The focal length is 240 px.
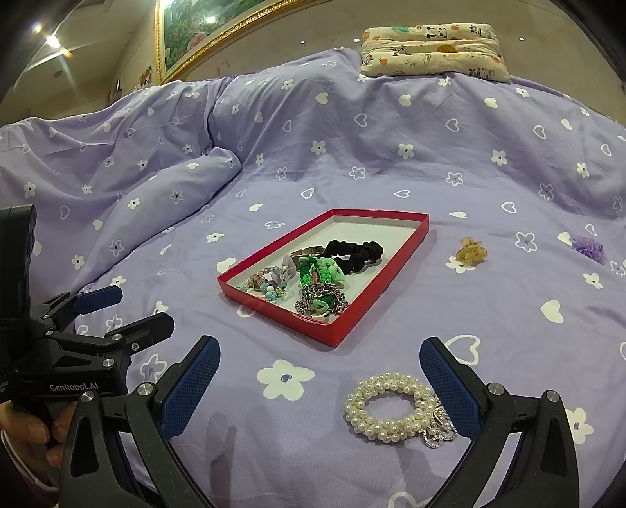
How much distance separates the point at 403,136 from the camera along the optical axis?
20.52 inches

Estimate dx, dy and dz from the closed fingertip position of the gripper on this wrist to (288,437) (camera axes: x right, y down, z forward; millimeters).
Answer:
(-21, 77, 2)

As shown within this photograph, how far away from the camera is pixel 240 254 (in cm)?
42.5

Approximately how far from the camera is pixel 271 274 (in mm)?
319

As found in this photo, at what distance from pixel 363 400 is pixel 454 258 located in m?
0.249

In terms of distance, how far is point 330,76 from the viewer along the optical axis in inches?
20.92

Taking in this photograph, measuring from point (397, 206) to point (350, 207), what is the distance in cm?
10.4

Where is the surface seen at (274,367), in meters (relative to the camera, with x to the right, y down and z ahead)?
(-0.035, 0.081, 0.184)

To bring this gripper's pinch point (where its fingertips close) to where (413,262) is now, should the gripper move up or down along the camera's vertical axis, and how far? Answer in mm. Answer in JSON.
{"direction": "up", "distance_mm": 44}

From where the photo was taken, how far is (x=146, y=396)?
0.057 metres

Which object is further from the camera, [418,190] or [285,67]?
[285,67]

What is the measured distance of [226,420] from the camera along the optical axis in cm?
14.3

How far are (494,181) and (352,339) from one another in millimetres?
511

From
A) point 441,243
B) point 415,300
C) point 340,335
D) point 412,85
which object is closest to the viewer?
point 340,335

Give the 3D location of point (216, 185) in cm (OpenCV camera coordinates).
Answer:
(-35.3, -28.7, 74.7)

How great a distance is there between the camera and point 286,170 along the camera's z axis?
0.671 m

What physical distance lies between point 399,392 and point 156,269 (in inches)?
19.24

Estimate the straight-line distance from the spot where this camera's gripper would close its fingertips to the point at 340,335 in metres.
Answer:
0.087

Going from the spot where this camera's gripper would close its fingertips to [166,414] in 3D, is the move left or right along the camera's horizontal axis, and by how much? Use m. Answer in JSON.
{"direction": "left", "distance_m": 0.051}

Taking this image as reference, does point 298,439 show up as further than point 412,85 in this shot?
No

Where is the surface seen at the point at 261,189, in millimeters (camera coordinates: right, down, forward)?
(-170, -239, 685)

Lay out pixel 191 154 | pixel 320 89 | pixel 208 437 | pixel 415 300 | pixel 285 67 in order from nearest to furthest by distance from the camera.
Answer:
pixel 208 437 < pixel 415 300 < pixel 320 89 < pixel 285 67 < pixel 191 154

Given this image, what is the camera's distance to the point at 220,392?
0.544ft

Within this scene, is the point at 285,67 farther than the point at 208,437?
Yes

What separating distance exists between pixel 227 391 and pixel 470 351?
209 mm

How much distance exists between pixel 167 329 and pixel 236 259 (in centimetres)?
28.1

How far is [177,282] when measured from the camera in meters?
0.367
